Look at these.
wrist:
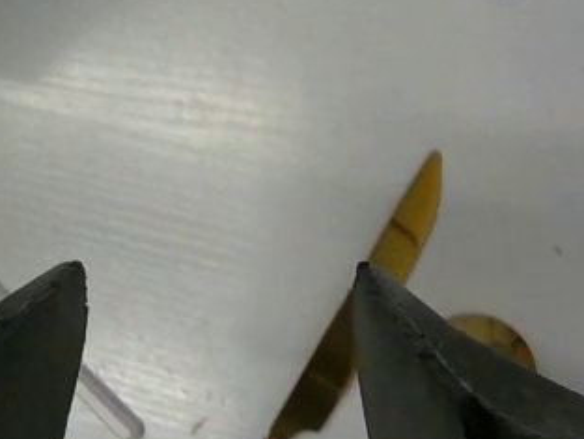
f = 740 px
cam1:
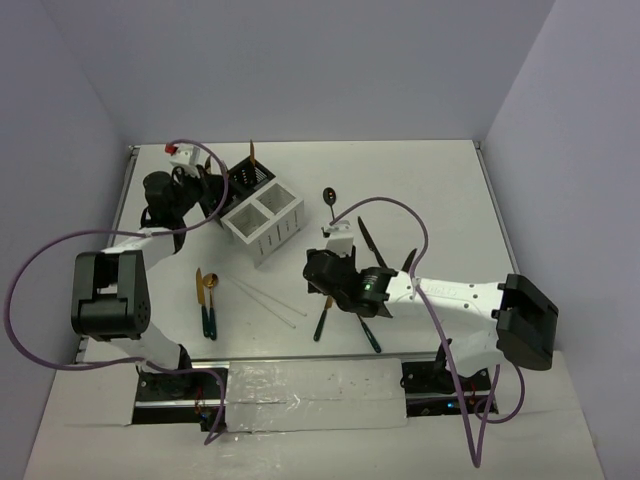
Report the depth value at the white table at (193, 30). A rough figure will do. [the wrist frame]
Its depth is about 27 cm.
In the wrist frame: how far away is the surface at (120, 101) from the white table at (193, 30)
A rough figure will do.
That's roughly 4 cm.
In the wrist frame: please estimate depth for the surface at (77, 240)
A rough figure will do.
I'd estimate 27 cm.
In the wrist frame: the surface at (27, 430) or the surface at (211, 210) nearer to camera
Looks like the surface at (27, 430).
